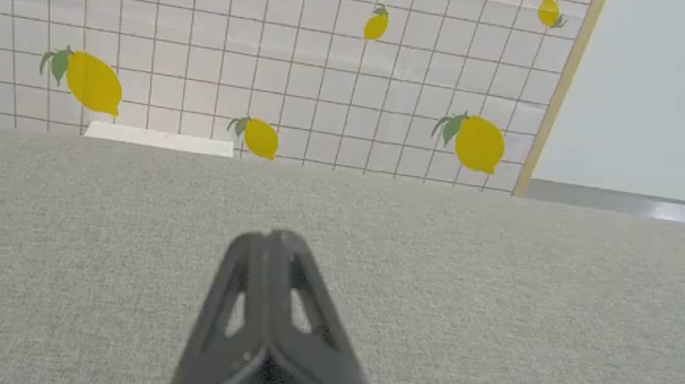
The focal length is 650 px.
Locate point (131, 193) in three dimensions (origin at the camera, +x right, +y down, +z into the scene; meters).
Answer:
(-0.128, 0.000, 0.376)

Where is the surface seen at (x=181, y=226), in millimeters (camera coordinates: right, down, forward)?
(-91, 19, 352)

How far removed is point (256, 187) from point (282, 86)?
54.8 cm

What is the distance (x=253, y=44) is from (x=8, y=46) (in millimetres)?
352

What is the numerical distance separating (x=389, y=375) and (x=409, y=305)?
55 millimetres

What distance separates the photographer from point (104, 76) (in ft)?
2.966

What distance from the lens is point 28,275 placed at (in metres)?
0.288

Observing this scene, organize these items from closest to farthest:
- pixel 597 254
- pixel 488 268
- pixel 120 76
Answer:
pixel 488 268 → pixel 597 254 → pixel 120 76

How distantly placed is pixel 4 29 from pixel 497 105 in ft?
2.391

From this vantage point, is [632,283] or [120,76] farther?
[120,76]

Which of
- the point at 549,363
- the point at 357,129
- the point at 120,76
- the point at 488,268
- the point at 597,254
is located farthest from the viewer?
the point at 357,129

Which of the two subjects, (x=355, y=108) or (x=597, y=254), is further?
(x=355, y=108)

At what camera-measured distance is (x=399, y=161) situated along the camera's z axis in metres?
1.033

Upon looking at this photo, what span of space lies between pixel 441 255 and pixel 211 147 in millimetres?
633

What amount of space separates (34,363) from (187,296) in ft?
0.254

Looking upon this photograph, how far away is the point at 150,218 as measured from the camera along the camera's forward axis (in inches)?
13.93

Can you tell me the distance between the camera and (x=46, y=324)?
263mm

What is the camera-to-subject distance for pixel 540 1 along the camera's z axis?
3.094ft

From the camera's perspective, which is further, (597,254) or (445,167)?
(445,167)

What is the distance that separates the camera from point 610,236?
48.1 centimetres

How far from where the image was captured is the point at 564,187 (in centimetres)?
131.3

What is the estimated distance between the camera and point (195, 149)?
3.116 ft

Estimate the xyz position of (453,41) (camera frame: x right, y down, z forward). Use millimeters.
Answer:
(154, -216, 954)
